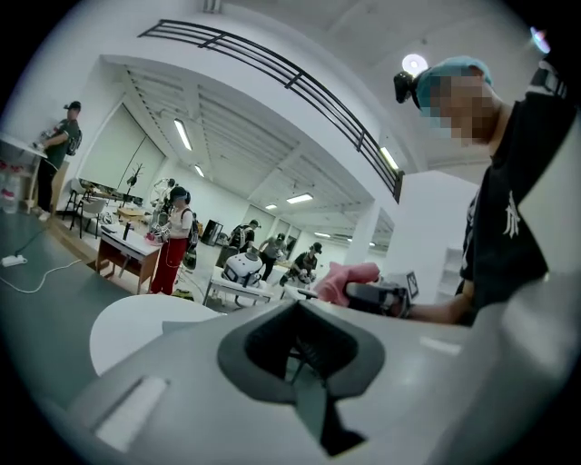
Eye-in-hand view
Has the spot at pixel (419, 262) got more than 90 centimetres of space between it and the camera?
yes
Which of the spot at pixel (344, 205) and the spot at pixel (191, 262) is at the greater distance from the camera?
the spot at pixel (344, 205)
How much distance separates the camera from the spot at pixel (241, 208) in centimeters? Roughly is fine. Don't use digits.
five hundred ninety-seven centimetres
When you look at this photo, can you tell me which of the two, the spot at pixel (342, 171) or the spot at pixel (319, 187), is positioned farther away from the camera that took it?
the spot at pixel (319, 187)
